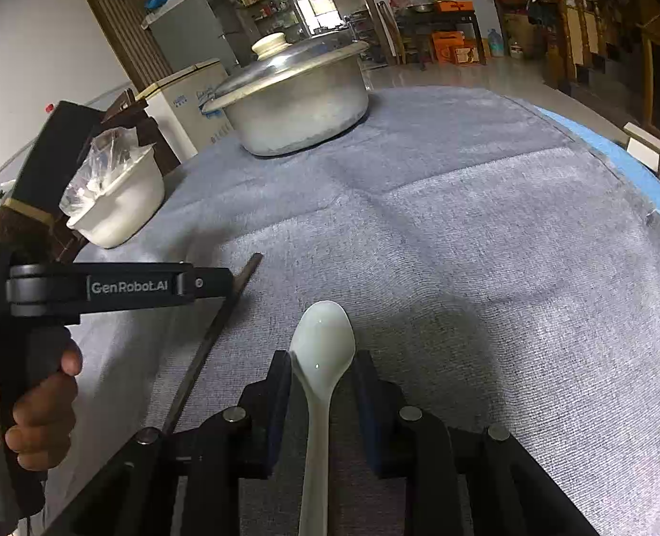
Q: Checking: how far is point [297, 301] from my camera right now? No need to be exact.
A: It's 17 centimeters away.
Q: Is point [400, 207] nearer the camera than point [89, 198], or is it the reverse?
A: Looks like point [400, 207].
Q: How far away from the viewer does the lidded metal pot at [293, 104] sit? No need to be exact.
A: Estimated at 27 centimeters.
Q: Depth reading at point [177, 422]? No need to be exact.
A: 13 centimeters.
